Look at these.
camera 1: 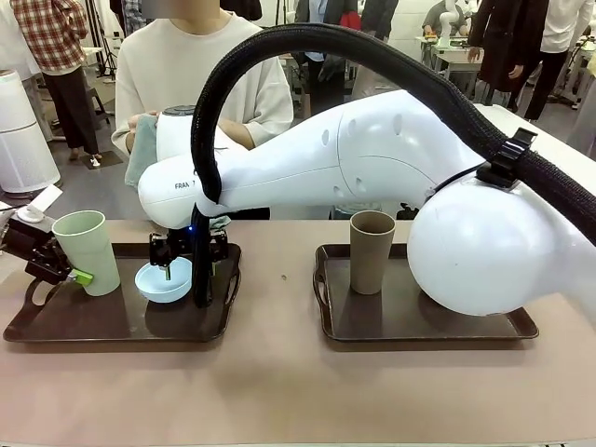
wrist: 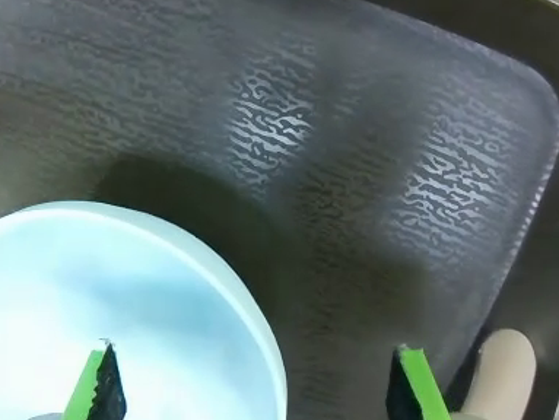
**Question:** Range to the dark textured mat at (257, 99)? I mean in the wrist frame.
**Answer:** 16.2 centimeters

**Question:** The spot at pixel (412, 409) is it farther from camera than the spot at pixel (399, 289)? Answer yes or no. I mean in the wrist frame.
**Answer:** no

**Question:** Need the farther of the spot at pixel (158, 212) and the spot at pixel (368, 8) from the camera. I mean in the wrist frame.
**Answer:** the spot at pixel (158, 212)

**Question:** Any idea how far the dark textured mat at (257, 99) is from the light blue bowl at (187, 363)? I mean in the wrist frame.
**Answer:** 8.4 centimeters

